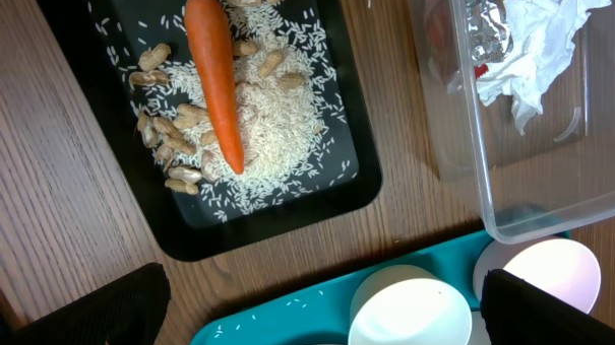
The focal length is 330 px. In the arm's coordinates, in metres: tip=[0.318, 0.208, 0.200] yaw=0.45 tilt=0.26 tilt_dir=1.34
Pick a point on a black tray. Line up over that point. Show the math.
Black tray: pixel (190, 234)
Spot straight below the gripper: (287, 146)
Offset right in the image ≈ -0.087 m
Offset up in the image ≈ -0.078 m
Image right, in the arm's axes = (cos(yaw), sin(yaw)) = (cos(0.45), sin(0.45)) = (0.900, 0.435)
Image up, in the arm's axes = (-sin(yaw), cos(yaw)) = (-0.435, 0.900)
Move = offset right × image right + offset up × image up = -0.087 × (0.900, 0.435) + (-0.078) × (-0.435, 0.900) = (-0.044, -0.108) m
Target = tip + move = (0.318, 0.208) + (-0.044, -0.108) = (0.274, 0.100) m
Distance to move = √((-0.044)² + (-0.108)²) = 0.117 m
Lined up to begin with (within 0.02 m)? 0.117 ≥ 0.02, so no
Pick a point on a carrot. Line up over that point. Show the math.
Carrot: pixel (206, 20)
Spot straight below the gripper: (287, 146)
Offset right in the image ≈ -0.055 m
Offset up in the image ≈ 0.095 m
Image right, in the arm's axes = (cos(yaw), sin(yaw)) = (cos(0.45), sin(0.45)) = (0.900, 0.435)
Image up, in the arm's axes = (-sin(yaw), cos(yaw)) = (-0.435, 0.900)
Move = offset right × image right + offset up × image up = -0.055 × (0.900, 0.435) + 0.095 × (-0.435, 0.900) = (-0.091, 0.062) m
Target = tip + move = (0.318, 0.208) + (-0.091, 0.062) = (0.227, 0.270) m
Distance to move = √((-0.091)² + 0.062²) = 0.110 m
Lined up to begin with (within 0.02 m)? 0.110 ≥ 0.02, so no
